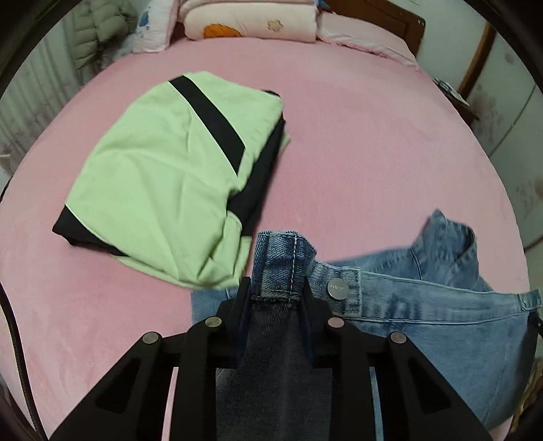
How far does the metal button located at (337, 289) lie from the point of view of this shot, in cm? 16.2 centimetres
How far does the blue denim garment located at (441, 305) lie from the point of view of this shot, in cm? 16.2 centimetres
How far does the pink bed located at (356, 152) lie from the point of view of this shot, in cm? 27.8 centimetres
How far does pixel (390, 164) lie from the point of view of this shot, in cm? 27.5 centimetres
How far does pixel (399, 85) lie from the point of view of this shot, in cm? 49.5 centimetres
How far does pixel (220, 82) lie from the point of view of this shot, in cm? 24.1 centimetres
